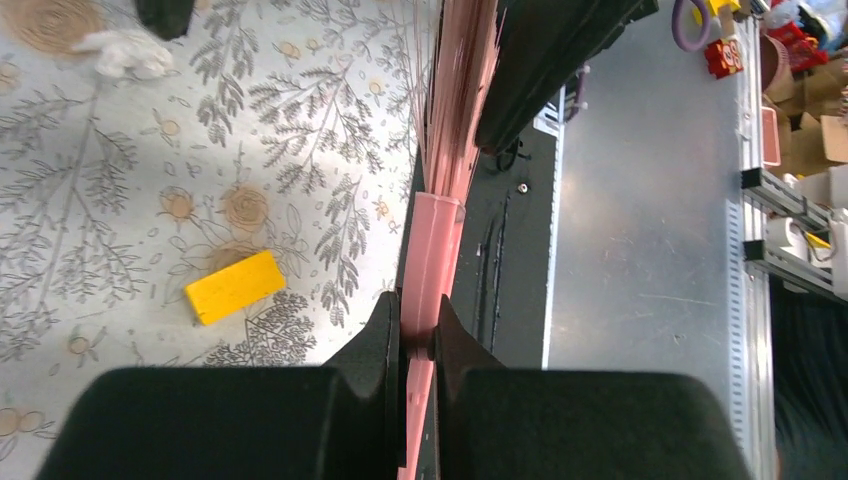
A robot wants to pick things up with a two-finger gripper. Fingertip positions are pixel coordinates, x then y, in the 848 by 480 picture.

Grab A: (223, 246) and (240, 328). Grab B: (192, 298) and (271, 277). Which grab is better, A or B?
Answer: A

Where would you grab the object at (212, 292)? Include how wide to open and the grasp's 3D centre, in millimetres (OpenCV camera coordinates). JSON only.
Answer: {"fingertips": [[215, 253], [250, 320]], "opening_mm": 46, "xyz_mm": [-118, 26, 262]}

